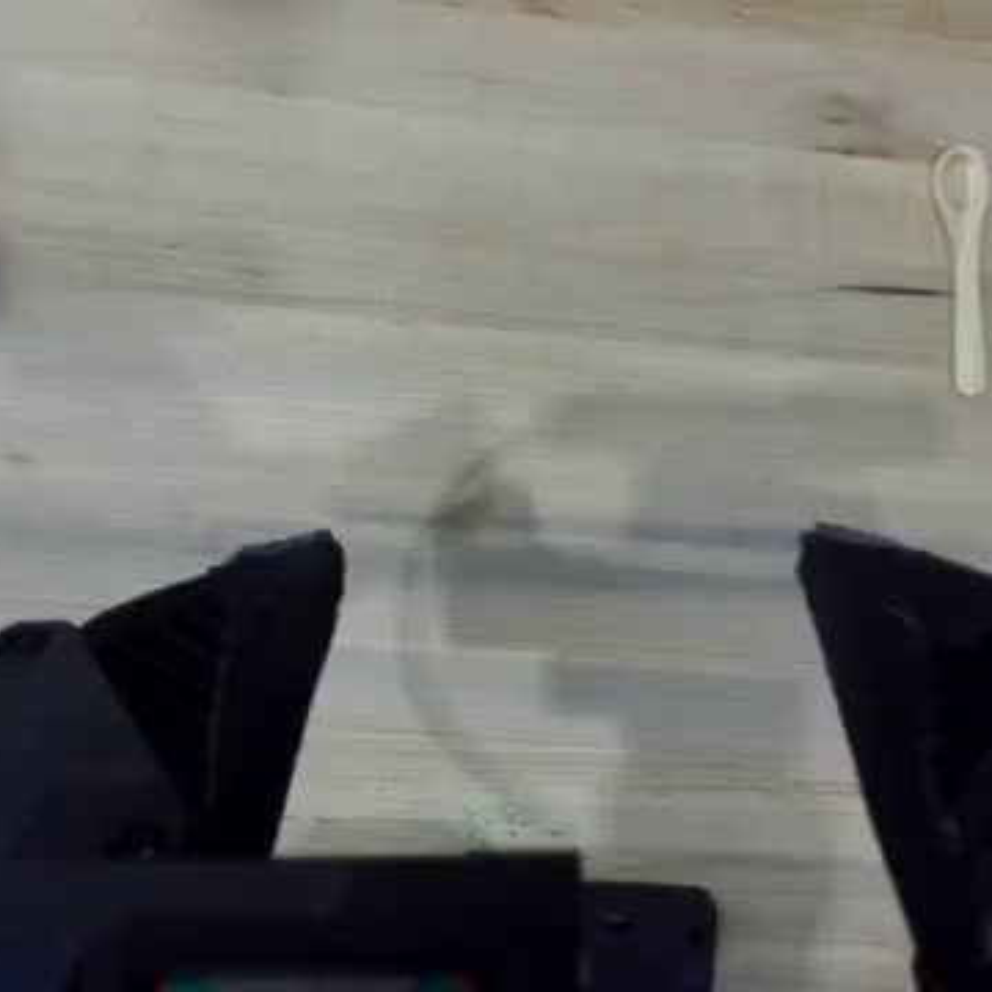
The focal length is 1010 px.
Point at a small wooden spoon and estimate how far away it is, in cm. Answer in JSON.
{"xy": [960, 263], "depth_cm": 45.4}
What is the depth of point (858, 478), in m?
0.46
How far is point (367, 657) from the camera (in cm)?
44.3
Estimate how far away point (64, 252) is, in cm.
42.7
